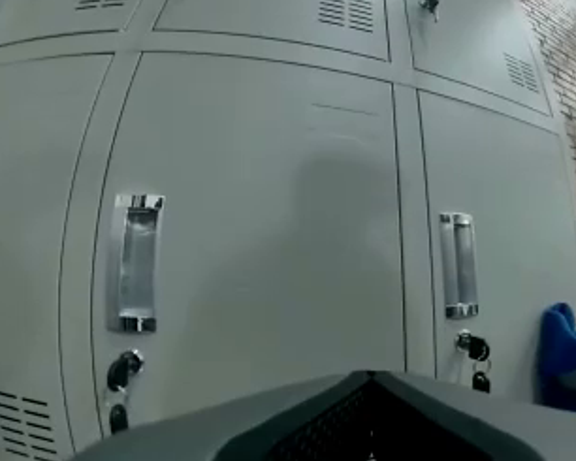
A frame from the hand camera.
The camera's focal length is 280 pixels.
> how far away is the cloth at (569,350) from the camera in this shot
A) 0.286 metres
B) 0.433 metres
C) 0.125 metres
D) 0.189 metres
D)
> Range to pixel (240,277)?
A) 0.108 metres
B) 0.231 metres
B)
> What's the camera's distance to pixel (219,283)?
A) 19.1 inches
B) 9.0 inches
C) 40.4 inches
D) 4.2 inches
B)
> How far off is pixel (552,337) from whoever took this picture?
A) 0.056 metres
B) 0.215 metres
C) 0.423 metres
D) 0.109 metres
B)
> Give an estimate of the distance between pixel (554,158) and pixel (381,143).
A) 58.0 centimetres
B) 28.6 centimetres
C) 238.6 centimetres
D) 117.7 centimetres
B)
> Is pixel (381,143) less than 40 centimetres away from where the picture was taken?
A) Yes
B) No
A)
